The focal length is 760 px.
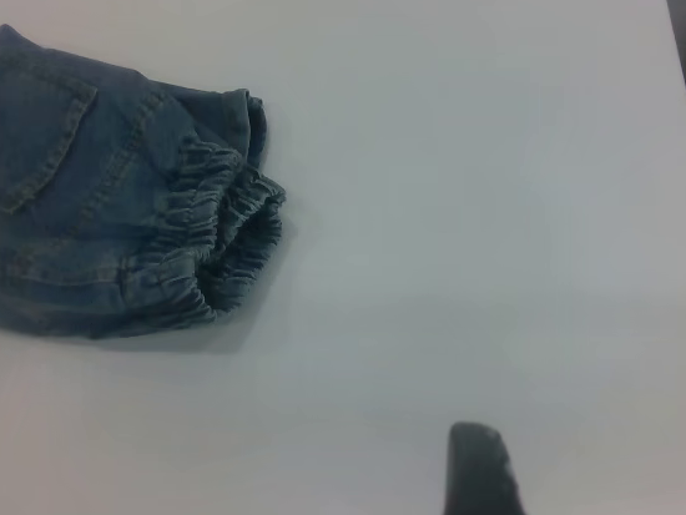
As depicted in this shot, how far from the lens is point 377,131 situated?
0.502m

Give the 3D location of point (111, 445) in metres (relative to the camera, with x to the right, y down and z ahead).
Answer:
(-0.129, 0.106, 0.427)

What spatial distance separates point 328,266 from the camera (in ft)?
1.493

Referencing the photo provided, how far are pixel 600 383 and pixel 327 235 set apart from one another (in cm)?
17.9

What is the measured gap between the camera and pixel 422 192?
0.473 meters

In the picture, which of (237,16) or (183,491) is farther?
(237,16)

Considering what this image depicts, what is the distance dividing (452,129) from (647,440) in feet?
0.736

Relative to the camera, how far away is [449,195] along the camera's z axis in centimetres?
47.0

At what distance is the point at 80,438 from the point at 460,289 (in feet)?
0.761

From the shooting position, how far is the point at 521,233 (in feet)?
1.484

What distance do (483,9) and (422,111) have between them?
4.17 inches

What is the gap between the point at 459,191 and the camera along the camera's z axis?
471 millimetres

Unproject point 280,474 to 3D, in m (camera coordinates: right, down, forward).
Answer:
(-0.034, 0.116, 0.406)

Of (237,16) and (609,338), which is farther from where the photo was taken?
(237,16)

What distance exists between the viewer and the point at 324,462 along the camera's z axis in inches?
15.92

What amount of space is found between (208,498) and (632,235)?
284 millimetres

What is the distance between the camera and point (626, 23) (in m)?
0.536

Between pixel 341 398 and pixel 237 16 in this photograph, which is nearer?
pixel 341 398

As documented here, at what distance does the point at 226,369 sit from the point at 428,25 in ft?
0.943

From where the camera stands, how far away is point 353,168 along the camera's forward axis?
48.8 centimetres

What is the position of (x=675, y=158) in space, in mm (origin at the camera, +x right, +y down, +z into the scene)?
(205, -61, 472)
